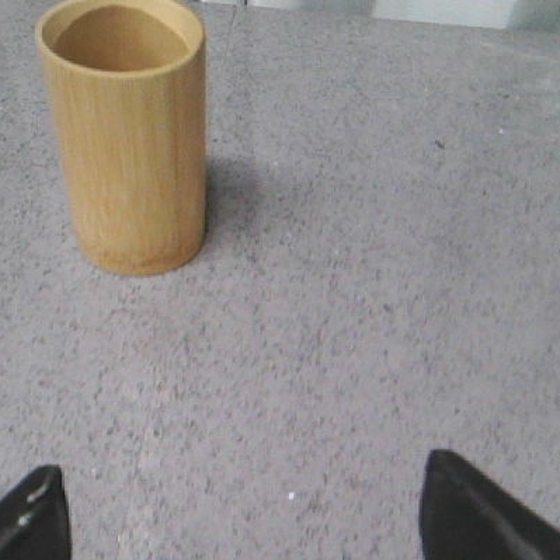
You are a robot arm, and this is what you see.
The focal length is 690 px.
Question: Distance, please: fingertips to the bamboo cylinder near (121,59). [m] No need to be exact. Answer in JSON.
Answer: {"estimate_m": 0.30}

